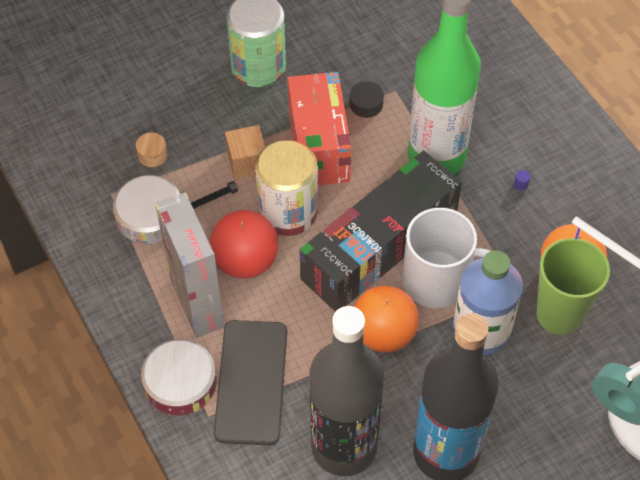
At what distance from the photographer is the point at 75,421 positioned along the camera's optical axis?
232.3 centimetres

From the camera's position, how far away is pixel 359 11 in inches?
71.79

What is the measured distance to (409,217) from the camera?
5.091 feet

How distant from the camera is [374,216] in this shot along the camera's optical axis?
5.094ft

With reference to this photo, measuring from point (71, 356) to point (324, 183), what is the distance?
0.910 metres

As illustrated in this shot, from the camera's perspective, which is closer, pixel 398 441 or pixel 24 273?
pixel 398 441

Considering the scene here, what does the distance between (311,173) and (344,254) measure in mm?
105

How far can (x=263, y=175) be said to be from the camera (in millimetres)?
1540

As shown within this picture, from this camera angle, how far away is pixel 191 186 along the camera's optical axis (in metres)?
1.665

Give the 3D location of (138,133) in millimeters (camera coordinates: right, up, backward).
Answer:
(-240, 141, -1713)

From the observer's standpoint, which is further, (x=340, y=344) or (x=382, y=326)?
(x=382, y=326)

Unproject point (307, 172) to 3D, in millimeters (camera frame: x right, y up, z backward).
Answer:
(-15, 80, -1542)

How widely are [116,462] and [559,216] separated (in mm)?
1011

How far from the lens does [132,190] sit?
162.0cm

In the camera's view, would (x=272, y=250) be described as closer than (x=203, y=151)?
Yes

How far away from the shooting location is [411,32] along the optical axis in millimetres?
1803

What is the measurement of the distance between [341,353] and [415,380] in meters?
0.290
